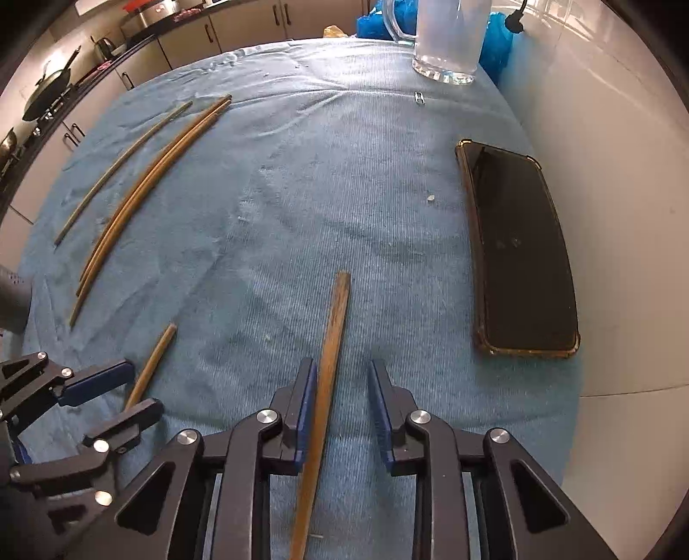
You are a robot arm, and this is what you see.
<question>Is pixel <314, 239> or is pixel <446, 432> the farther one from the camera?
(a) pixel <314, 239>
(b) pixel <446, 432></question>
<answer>a</answer>
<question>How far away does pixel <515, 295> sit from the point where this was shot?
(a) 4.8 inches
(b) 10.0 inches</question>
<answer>a</answer>
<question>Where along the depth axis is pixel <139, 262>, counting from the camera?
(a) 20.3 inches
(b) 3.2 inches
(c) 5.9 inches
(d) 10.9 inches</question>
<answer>c</answer>
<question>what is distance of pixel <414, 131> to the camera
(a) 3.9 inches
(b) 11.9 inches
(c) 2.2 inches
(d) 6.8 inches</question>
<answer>d</answer>
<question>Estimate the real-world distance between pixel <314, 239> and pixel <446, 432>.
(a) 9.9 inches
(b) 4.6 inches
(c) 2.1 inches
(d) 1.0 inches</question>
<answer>b</answer>
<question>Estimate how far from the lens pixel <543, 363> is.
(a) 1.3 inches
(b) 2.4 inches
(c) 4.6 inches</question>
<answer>c</answer>
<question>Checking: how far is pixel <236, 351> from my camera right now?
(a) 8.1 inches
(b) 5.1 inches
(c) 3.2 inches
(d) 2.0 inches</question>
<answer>b</answer>
